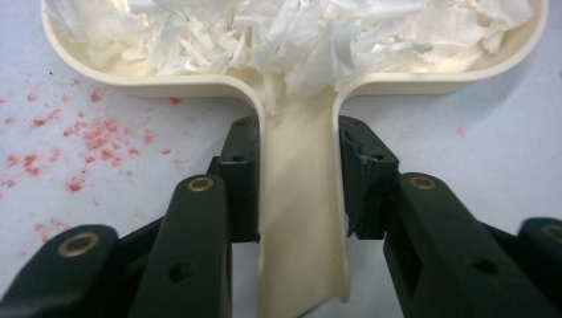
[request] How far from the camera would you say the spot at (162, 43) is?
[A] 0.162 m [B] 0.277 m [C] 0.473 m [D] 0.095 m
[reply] [D]
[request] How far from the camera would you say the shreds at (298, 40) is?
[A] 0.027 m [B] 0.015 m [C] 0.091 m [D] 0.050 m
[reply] [C]
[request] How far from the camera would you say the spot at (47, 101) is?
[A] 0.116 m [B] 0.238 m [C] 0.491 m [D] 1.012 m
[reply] [A]
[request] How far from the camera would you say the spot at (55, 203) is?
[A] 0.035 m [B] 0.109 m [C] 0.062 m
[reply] [B]
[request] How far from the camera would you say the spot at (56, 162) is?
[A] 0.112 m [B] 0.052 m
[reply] [A]
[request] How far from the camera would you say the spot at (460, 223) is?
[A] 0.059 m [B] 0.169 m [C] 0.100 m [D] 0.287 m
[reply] [A]
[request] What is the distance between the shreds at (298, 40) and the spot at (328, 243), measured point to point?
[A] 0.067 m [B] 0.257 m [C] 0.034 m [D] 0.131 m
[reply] [A]
